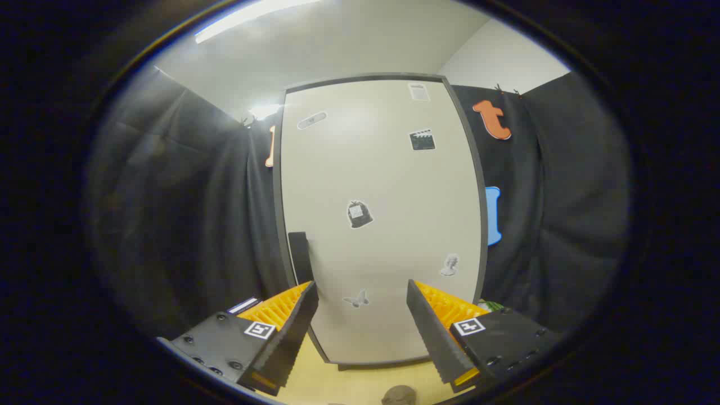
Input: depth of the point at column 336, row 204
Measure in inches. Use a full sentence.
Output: Relative to the camera, the point at column 336, row 204 sits at a depth of 11.2 inches.
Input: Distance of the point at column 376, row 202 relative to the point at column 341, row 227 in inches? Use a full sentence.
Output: A straight line from the point at column 341, row 227 to the point at column 376, row 202 would be 2.8 inches long.
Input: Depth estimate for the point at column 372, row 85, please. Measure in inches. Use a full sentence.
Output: The camera is separated from the point at column 372, row 85 by 11.0 inches.
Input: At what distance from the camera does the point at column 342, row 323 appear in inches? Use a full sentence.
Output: The point at column 342, row 323 sits 11.4 inches from the camera.
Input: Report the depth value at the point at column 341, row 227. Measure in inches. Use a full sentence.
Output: Relative to the camera, the point at column 341, row 227 sits at a depth of 11.2 inches.
